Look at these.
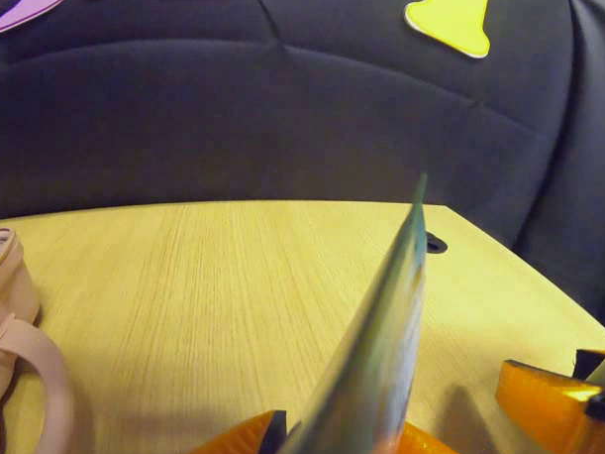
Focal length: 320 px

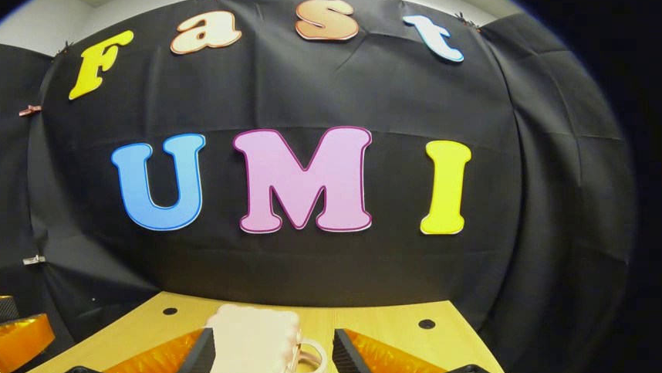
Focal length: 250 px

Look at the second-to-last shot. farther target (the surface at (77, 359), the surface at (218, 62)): the surface at (218, 62)
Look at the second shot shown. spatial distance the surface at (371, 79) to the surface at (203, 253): 778 millimeters
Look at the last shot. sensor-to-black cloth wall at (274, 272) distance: 677 millimeters
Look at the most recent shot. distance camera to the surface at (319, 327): 628 millimeters
